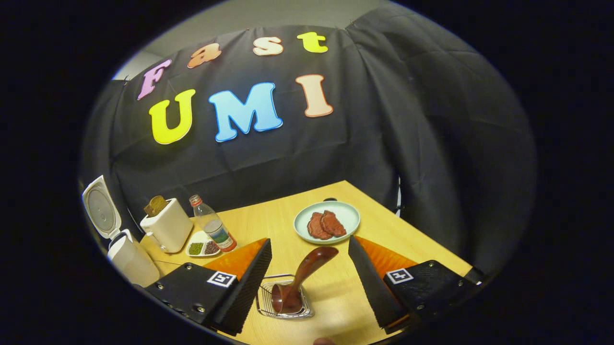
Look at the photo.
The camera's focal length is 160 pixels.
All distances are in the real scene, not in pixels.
Query: What distance separates the spot at (248, 122) from the spot at (329, 138)?
Result: Approx. 16 in
Query: please estimate depth for the spot at (374, 107)
Result: Approx. 27 in
Query: Depth reading at the spot at (248, 122)?
Result: Approx. 25 in
